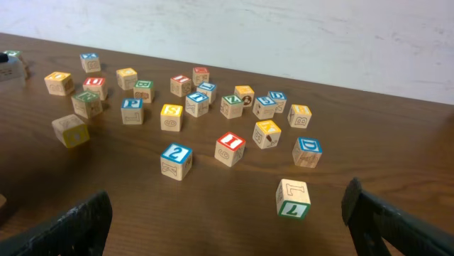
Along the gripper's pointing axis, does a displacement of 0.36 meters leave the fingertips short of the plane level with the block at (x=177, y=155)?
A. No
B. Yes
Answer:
A. No
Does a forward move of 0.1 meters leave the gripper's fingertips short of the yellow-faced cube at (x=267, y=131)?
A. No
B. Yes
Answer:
B. Yes
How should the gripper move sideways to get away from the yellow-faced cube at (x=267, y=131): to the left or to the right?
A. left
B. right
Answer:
A. left
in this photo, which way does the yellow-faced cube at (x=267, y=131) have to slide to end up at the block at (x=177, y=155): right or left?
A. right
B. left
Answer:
B. left
